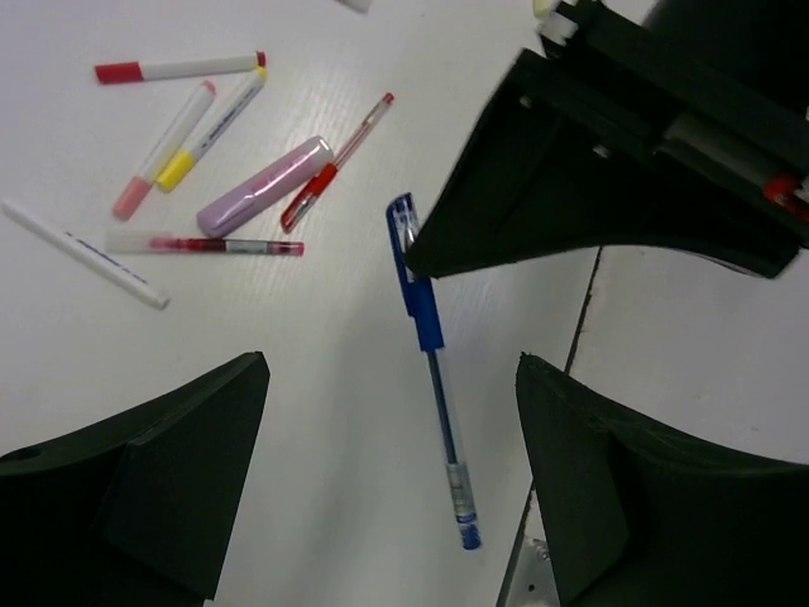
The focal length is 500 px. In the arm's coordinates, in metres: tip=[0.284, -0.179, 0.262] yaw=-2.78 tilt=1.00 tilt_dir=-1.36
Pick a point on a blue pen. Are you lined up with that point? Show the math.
Blue pen: pixel (402, 221)
Spot straight below the gripper: (326, 361)
Gap right in the picture ~ 0.014 m
Gap up in the picture ~ 0.056 m
Picture right, in the arm's axes = (cos(yaw), sin(yaw)) = (cos(-2.78), sin(-2.78)) = (-0.935, -0.354)
Picture up, in the arm's axes = (-sin(yaw), cos(yaw)) = (0.354, -0.935)
Move = gap right * picture right + gap up * picture up = 0.014 * (-0.935, -0.354) + 0.056 * (0.354, -0.935) = (0.007, -0.057) m
New position = tip + move = (0.284, -0.179) + (0.007, -0.057) = (0.291, -0.236) m
Distance to move = sqrt(0.007**2 + (-0.057)**2) = 0.057 m
Lined up (within 0.02 m)? 0.057 >= 0.02, so no
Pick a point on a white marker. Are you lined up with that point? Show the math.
White marker: pixel (178, 132)
Spot straight below the gripper: (326, 361)
Gap right in the picture ~ -0.114 m
Gap up in the picture ~ 0.173 m
Picture right, in the arm's axes = (cos(yaw), sin(yaw)) = (cos(-2.78), sin(-2.78)) = (-0.935, -0.354)
Picture up, in the arm's axes = (-sin(yaw), cos(yaw)) = (0.354, -0.935)
Move = gap right * picture right + gap up * picture up = -0.114 * (-0.935, -0.354) + 0.173 * (0.354, -0.935) = (0.168, -0.121) m
New position = tip + move = (0.284, -0.179) + (0.168, -0.121) = (0.452, -0.300) m
Distance to move = sqrt(0.168**2 + (-0.121)**2) = 0.207 m
Lined up (within 0.02 m)? 0.207 >= 0.02, so no
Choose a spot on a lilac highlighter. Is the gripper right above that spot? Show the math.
Lilac highlighter: pixel (291, 171)
Spot straight below the gripper: (326, 361)
Gap right in the picture ~ -0.030 m
Gap up in the picture ~ 0.148 m
Picture right, in the arm's axes = (cos(yaw), sin(yaw)) = (cos(-2.78), sin(-2.78)) = (-0.935, -0.354)
Picture up, in the arm's axes = (-sin(yaw), cos(yaw)) = (0.354, -0.935)
Move = gap right * picture right + gap up * picture up = -0.030 * (-0.935, -0.354) + 0.148 * (0.354, -0.935) = (0.080, -0.128) m
New position = tip + move = (0.284, -0.179) + (0.080, -0.128) = (0.364, -0.307) m
Distance to move = sqrt(0.080**2 + (-0.128)**2) = 0.151 m
Lined up (within 0.02 m)? 0.151 >= 0.02, so no
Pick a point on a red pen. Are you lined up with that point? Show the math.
Red pen: pixel (307, 196)
Spot straight below the gripper: (326, 361)
Gap right in the picture ~ -0.018 m
Gap up in the picture ~ 0.132 m
Picture right, in the arm's axes = (cos(yaw), sin(yaw)) = (cos(-2.78), sin(-2.78)) = (-0.935, -0.354)
Picture up, in the arm's axes = (-sin(yaw), cos(yaw)) = (0.354, -0.935)
Move = gap right * picture right + gap up * picture up = -0.018 * (-0.935, -0.354) + 0.132 * (0.354, -0.935) = (0.064, -0.117) m
New position = tip + move = (0.284, -0.179) + (0.064, -0.117) = (0.348, -0.296) m
Distance to move = sqrt(0.064**2 + (-0.117)**2) = 0.133 m
Lined up (within 0.02 m)? 0.133 >= 0.02, so no
